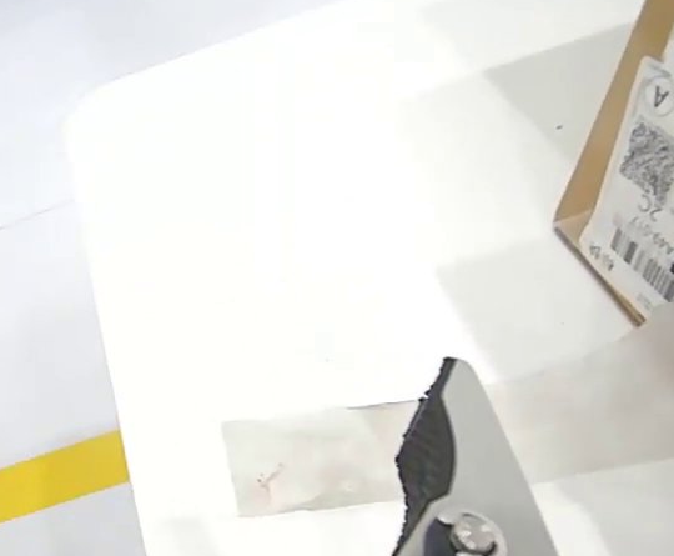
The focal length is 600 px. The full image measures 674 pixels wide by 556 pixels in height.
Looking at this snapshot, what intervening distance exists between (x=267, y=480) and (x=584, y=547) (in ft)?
0.433

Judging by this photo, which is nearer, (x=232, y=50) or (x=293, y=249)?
(x=293, y=249)

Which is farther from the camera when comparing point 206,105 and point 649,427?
point 206,105

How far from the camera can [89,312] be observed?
1.149 meters

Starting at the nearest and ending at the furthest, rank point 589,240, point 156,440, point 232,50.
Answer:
point 156,440, point 589,240, point 232,50

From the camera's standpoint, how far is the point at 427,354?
12.68 inches

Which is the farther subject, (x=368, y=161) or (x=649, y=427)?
(x=368, y=161)

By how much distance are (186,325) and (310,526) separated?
124mm

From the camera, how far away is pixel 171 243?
360mm

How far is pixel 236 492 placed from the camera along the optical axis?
0.275 metres

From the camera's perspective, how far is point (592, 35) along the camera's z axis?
0.461 m

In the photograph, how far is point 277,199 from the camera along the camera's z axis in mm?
382

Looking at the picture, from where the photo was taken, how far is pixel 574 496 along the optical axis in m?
0.291

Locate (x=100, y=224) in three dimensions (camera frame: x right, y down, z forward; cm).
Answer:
(-14.6, -3.7, 36.8)

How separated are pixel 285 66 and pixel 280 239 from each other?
6.22 inches

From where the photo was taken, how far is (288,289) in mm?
342

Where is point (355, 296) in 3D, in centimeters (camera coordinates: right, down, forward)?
(0.9, 1.0, 34.1)

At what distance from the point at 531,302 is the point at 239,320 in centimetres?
14.4

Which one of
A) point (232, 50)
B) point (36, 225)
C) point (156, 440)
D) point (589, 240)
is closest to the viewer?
point (156, 440)

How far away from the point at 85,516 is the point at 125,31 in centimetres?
136.0

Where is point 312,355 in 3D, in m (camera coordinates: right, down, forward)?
(-0.011, 0.039, 0.318)

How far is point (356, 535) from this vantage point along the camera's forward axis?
0.884 feet

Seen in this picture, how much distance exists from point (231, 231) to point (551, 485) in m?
0.207
